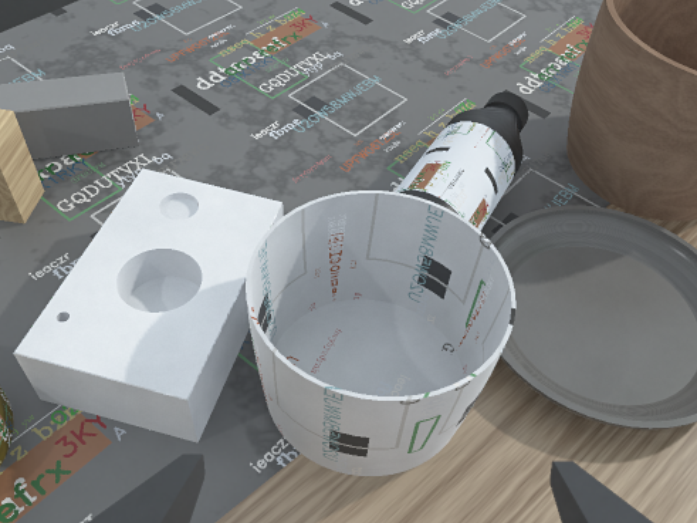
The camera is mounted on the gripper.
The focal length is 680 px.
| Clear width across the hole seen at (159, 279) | 4.1 cm |
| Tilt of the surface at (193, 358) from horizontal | 0° |
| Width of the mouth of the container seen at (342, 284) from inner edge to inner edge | 11.2 cm |
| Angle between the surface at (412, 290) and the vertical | 5° |
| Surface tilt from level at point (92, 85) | 0° |
